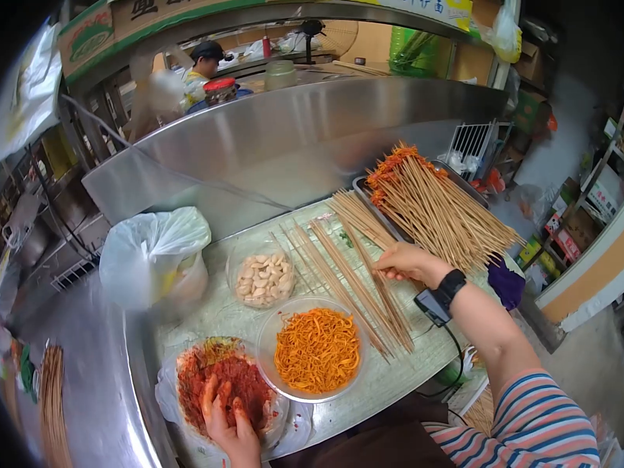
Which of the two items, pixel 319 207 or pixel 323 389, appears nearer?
pixel 323 389

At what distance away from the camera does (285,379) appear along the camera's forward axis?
0.329m

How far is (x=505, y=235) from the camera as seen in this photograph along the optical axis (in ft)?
1.592

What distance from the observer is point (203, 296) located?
0.521m

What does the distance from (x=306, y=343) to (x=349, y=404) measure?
15.7 cm

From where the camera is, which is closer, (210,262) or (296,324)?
(296,324)

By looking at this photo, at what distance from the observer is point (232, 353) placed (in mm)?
395

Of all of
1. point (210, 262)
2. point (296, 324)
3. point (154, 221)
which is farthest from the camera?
point (210, 262)

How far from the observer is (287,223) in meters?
0.653

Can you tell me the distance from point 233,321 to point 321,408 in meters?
0.263

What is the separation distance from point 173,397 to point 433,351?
0.551m

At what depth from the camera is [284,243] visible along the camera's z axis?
0.607 meters

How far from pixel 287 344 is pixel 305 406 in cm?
12.3

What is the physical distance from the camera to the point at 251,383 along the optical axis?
1.252 feet

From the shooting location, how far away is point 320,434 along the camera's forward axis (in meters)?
0.320

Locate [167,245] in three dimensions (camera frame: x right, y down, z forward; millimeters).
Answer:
(-282, 19, 406)

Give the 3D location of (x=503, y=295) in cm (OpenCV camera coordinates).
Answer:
(48.2, 15.1, 44.9)

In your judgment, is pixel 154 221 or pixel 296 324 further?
pixel 154 221

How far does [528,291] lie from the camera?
0.940 metres

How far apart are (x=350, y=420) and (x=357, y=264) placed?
0.348 meters

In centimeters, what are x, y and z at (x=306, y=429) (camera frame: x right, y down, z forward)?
(-2.0, 33.9, 31.8)

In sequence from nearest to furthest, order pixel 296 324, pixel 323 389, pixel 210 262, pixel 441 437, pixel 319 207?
pixel 441 437
pixel 323 389
pixel 296 324
pixel 210 262
pixel 319 207

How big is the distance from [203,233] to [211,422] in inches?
13.56
